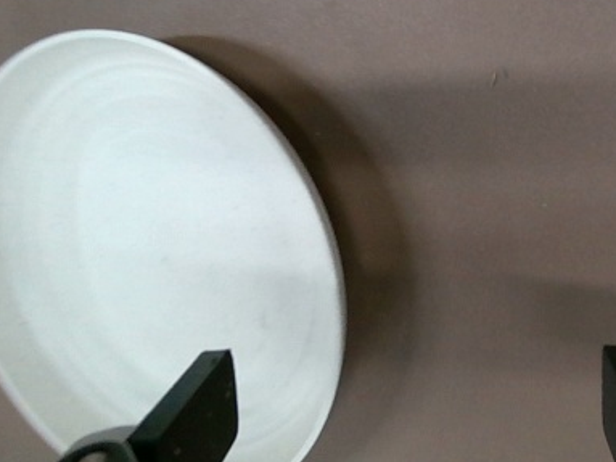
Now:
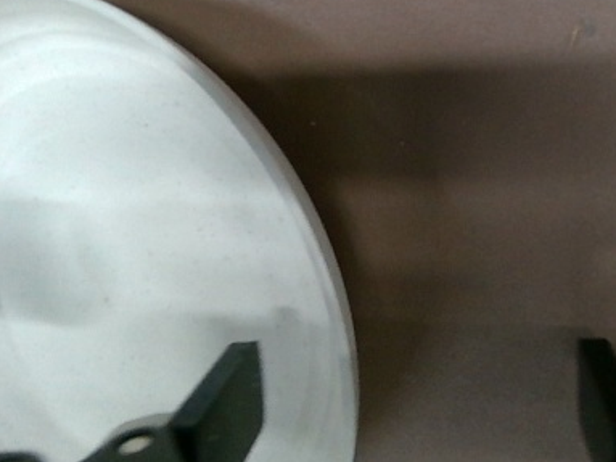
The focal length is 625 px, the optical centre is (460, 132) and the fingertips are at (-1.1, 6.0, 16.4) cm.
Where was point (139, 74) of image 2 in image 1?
[193, 96]
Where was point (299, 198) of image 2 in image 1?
[308, 186]
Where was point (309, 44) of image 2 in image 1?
[315, 76]
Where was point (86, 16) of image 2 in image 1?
[154, 55]
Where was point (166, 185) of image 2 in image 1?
[212, 176]
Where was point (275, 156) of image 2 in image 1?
[291, 156]
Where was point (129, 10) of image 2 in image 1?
[186, 50]
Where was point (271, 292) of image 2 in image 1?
[286, 253]
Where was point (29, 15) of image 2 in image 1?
[113, 53]
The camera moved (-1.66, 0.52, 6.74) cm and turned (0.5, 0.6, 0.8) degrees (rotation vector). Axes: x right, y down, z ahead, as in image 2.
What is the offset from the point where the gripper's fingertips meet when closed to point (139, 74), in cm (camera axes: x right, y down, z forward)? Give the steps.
Match in image 1: (193, 96)
Lens distortion: small
Without the rotation = (193, 96) rotated by (-0.5, -0.6, -0.8) degrees = (185, 105)
Parallax in x = 185 - 139 = 46 px
Pixels from centre = 185 - 460 = -275 px
Depth = (focal length * move right - pixels from centre * move ahead) / parallax = (625 * (-1.66) - (-275) * 6.74) / 46 = (-1037.5 - (-1853.5)) / 46 = 816 / 46 = 17.7 cm
Right of the camera = (x - centre x) * depth / focal length = (139 - 460) * 17.7 / 625 = -9.1 cm
Down from the camera = (y - centre y) * depth / focal length = (74 - 132) * 17.7 / 625 = -1.6 cm
Offset = (right, down, depth) - fingertips = (-9.1, -1.6, 17.7) - (-1.1, 6.0, 16.4) = (-8.0, -7.6, 1.3) cm
Between the fingers? no
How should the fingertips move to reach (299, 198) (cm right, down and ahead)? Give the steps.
Match in image 1: (308, 186)
Lens distortion: small
Without the rotation = (308, 186) rotated by (-0.5, -0.6, -0.8) degrees = (302, 194)
Parallax in y = 194 - 198 = -4 px, too small to triangulate
Depth: about 16.0 cm
Right of the camera = (x - centre x) * depth / focal length = (299 - 460) * 16.0 / 625 = -4.1 cm
Down from the camera = (y - centre y) * depth / focal length = (198 - 132) * 16.0 / 625 = 1.7 cm
Offset = (right, down, depth) - fingertips = (-4.1, 1.7, 16.0) - (-1.1, 6.0, 16.4) = (-3.0, -4.3, -0.4) cm
Between the fingers? no
